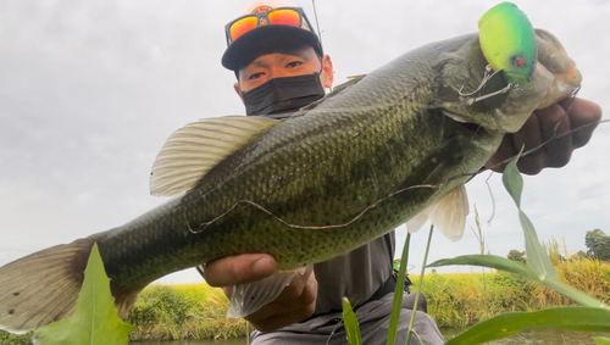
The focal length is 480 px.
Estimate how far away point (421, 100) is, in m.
0.42
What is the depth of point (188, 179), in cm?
42.8
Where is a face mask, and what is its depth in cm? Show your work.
Location: (283, 94)
Edges: (244, 104), (321, 84)
Span in the image = √((321 − 244)² + (104 − 84)²) = 80 px
Real span ≈ 12.3 cm
Distance from the camera = focal length × real span ÷ span in the image = 480 × 12.3 ÷ 80 = 73.8 cm
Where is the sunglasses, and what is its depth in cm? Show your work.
Location: (265, 20)
Edges: (225, 29), (304, 12)
Span in the image = √((304 − 225)² + (29 − 12)²) = 81 px
Real span ≈ 15.4 cm
Distance from the camera = focal length × real span ÷ span in the image = 480 × 15.4 ÷ 81 = 91.3 cm
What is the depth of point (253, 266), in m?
0.40
